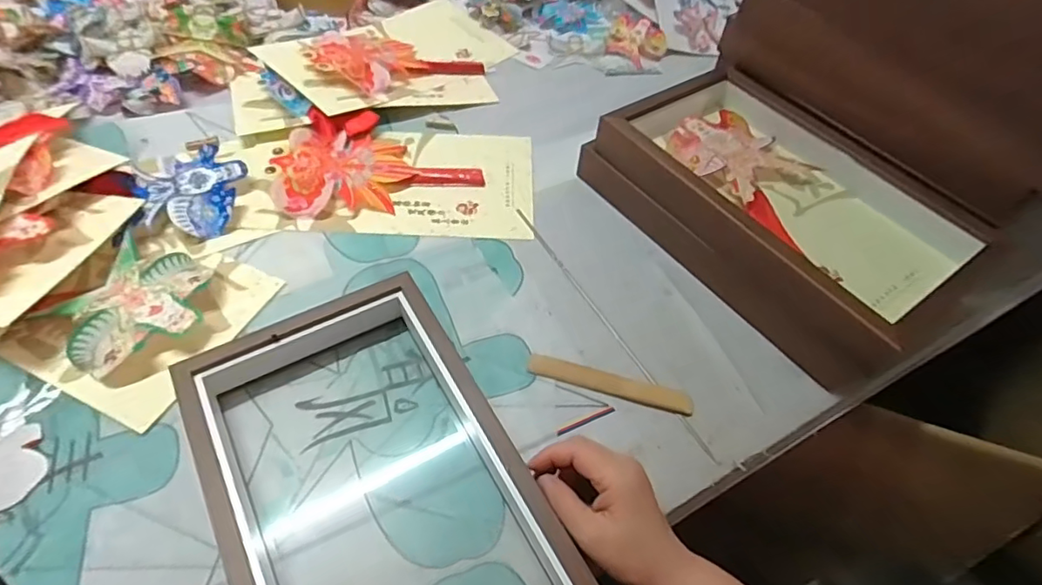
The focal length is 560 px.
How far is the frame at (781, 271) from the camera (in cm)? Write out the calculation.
Edges: (621, 107), (907, 351)
Physical size ≈ 38.6 cm
Size in pixels = √((907 − 621)² + (351 − 107)²) = 376 px
Depth = focal length × physical size ÷ size in pixels = 560 × 38.6 ÷ 376 = 57.5 cm
